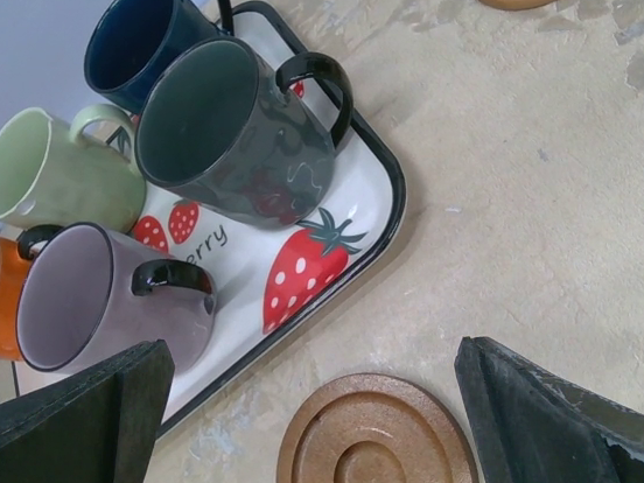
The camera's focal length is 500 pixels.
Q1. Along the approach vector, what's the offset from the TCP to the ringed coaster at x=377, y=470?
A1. About 13 millimeters, forward only.

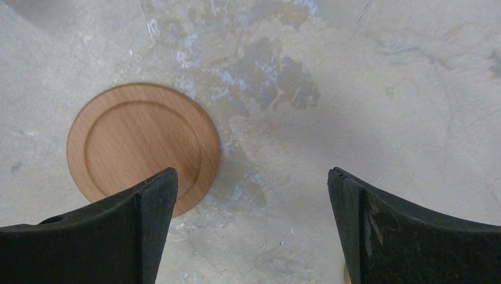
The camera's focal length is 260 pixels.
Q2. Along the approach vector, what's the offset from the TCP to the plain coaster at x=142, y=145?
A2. About 19 millimeters, forward only.

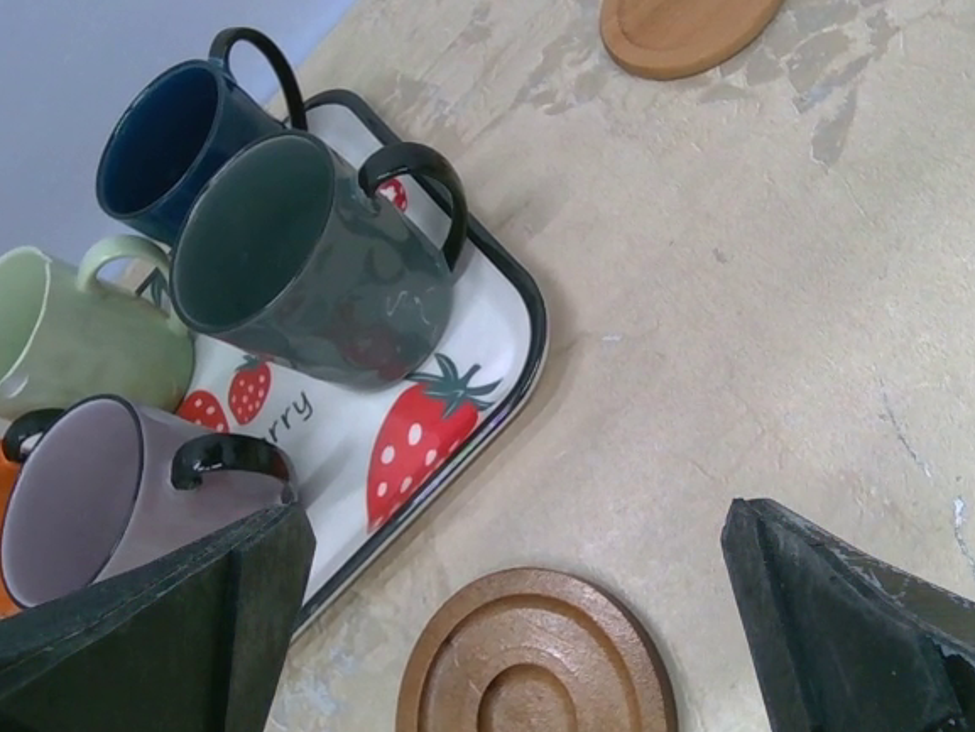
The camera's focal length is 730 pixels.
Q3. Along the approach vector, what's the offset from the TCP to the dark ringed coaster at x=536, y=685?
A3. About 18 millimeters, forward only.

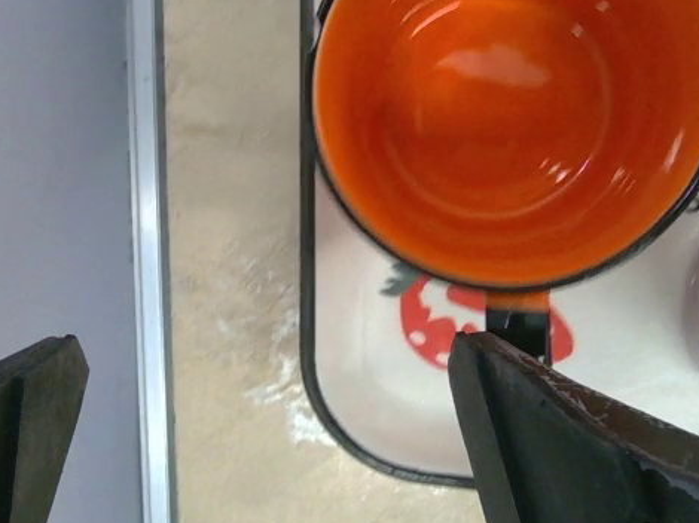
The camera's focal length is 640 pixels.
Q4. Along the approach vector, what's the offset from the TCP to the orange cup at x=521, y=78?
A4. About 93 millimeters, forward only.

